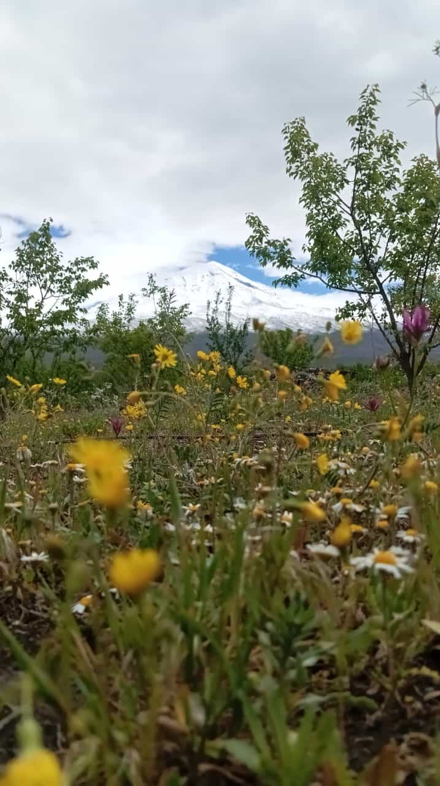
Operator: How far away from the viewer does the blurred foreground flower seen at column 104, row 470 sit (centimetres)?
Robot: Close to 23.7 cm.
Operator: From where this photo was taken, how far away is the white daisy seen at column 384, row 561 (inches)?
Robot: 12.6 in from the camera.
